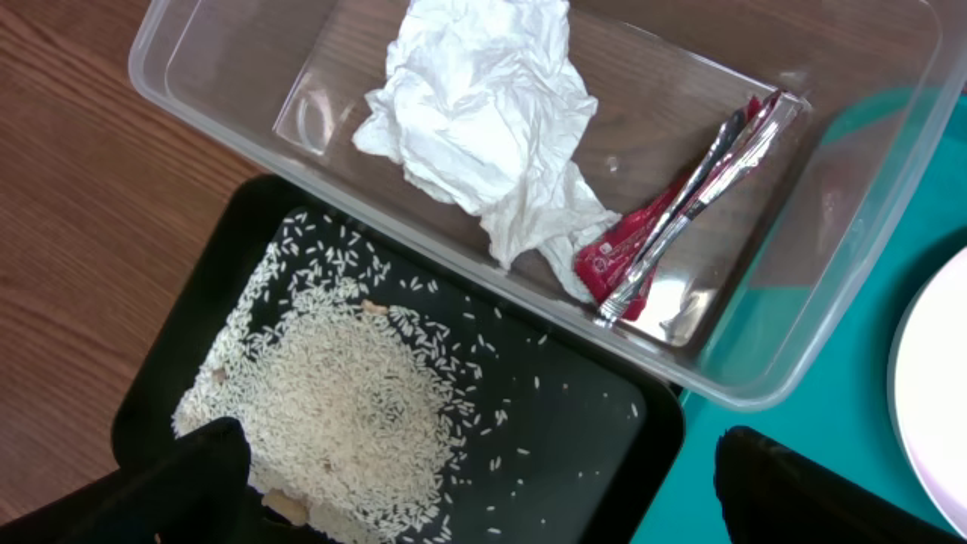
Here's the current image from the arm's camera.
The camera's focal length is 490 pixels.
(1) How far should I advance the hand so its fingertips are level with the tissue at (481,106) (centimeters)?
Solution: 21.1cm
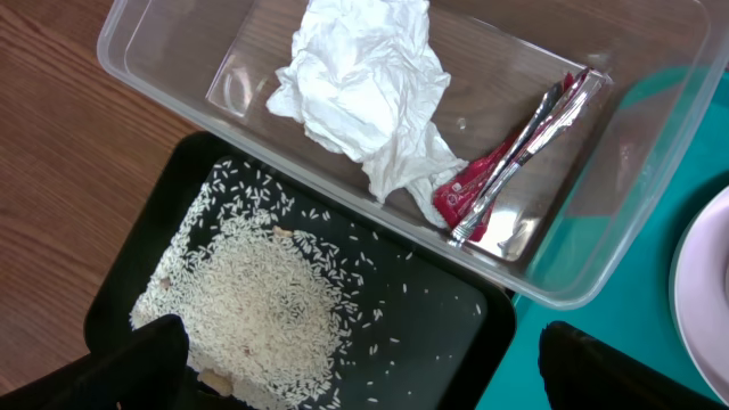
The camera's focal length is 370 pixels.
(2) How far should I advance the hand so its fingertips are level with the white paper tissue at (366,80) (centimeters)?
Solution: 20.9cm
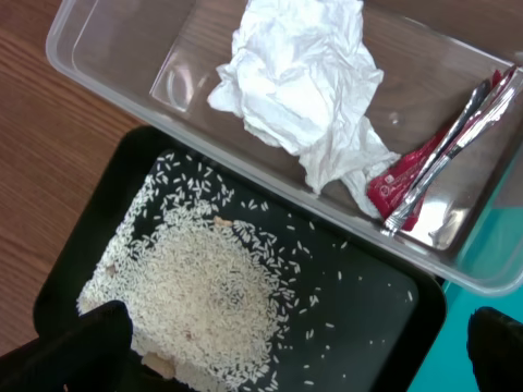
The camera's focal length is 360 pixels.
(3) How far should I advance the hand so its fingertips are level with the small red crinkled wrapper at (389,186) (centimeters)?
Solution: 16.9cm
